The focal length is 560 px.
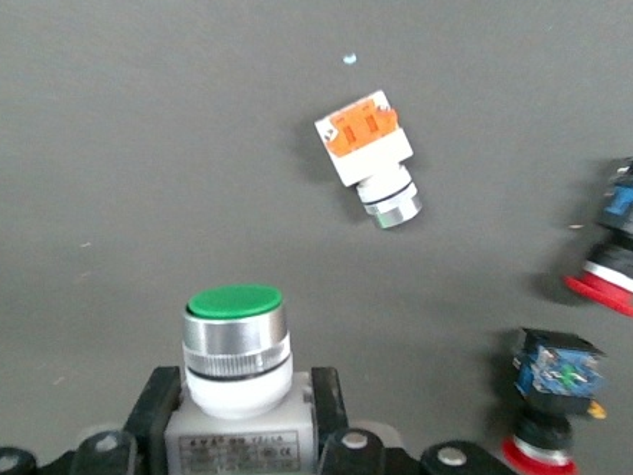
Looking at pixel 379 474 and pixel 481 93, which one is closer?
pixel 379 474

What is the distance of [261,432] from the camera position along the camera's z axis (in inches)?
5.38

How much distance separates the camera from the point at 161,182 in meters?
0.296

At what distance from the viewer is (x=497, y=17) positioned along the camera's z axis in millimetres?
281

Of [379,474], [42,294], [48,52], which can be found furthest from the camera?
[42,294]

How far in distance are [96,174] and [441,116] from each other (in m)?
0.186

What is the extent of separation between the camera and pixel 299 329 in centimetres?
31.9

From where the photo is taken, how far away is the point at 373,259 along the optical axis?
0.311 metres

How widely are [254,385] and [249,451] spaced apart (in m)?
0.016

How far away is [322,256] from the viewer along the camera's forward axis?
12.17 inches

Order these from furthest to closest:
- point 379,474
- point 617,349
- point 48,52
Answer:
point 617,349 > point 48,52 > point 379,474

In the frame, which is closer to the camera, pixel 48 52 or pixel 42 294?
pixel 48 52

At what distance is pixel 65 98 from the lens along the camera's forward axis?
282 millimetres

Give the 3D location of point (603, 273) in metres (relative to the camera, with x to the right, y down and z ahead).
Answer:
(0.144, 0.018, 0.290)

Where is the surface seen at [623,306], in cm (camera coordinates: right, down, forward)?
(15.4, 3.4, 29.0)

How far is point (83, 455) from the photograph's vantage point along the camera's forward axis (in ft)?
0.369

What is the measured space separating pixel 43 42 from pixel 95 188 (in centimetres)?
8.0

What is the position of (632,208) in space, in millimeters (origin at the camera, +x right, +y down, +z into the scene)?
(155, -14, 282)

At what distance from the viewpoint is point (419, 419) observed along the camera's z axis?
33.6 centimetres

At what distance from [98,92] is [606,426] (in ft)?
1.134

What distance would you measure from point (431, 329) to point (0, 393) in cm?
25.6

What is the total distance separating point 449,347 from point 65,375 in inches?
8.83
